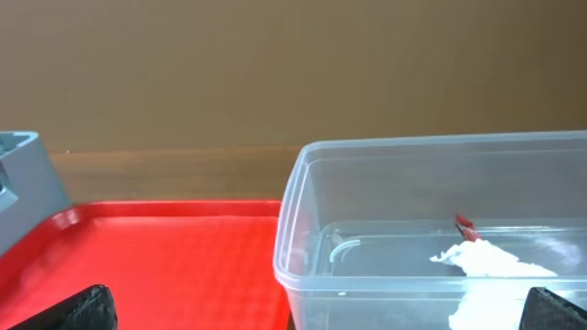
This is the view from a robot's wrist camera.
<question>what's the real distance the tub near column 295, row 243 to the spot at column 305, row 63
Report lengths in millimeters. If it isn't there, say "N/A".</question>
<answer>358 millimetres</answer>
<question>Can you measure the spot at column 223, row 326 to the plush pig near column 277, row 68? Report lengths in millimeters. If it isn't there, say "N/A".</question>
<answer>N/A</answer>
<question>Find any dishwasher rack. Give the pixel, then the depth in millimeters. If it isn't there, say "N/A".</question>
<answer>N/A</answer>
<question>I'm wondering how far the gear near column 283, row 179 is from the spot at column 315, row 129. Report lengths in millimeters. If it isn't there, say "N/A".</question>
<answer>N/A</answer>
